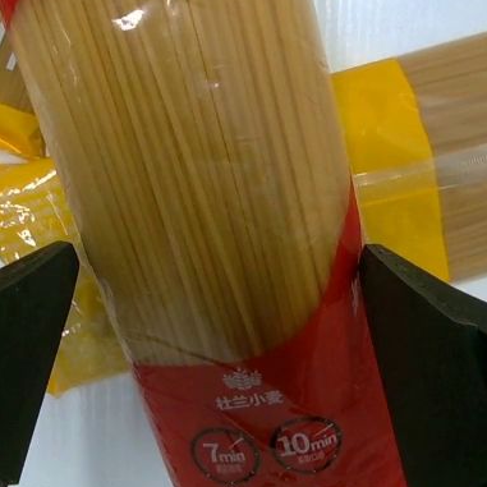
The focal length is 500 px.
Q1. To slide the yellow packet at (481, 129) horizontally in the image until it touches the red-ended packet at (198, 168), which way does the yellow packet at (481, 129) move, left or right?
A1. left

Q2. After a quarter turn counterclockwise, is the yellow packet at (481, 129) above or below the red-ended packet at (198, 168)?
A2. above

